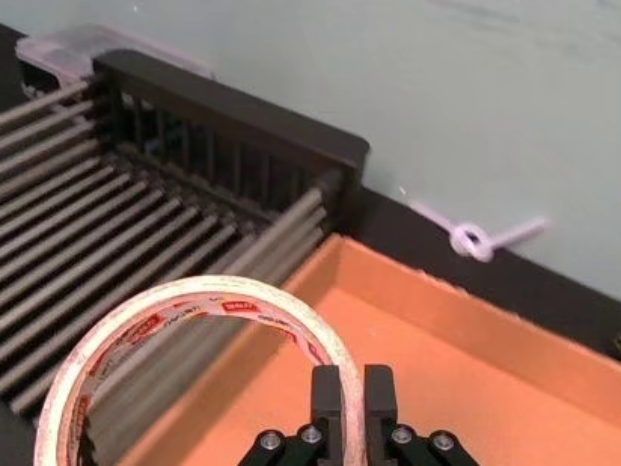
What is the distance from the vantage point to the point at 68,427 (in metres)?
0.175

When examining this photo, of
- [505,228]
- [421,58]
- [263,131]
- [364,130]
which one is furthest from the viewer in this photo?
[364,130]

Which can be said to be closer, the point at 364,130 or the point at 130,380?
the point at 130,380

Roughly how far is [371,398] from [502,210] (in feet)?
0.922

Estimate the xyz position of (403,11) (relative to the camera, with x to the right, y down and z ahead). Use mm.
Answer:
(61, -146, 381)

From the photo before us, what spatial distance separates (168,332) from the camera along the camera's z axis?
0.246 m

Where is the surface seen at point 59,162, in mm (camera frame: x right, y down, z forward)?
(-175, -50, 417)

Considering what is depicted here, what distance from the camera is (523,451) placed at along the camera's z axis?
0.302 m

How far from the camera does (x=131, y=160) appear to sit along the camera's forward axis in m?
0.449

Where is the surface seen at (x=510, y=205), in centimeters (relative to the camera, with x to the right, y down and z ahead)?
(13.9, -1.9, 40.7)

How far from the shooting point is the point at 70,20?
1.963 feet

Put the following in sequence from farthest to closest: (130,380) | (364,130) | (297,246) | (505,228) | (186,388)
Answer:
1. (364,130)
2. (505,228)
3. (297,246)
4. (186,388)
5. (130,380)

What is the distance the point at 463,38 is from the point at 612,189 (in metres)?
0.132

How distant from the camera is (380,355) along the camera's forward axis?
1.120 ft

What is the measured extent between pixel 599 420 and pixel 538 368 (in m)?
0.041

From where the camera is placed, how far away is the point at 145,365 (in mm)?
238

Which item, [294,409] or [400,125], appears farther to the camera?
[400,125]

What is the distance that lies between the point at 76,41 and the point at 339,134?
0.991 ft

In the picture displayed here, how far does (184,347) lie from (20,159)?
21.0 centimetres

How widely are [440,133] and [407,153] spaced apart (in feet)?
0.111

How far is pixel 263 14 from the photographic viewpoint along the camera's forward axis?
1.474 ft

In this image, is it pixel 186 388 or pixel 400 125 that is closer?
pixel 186 388

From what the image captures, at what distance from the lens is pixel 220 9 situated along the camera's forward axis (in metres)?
0.473
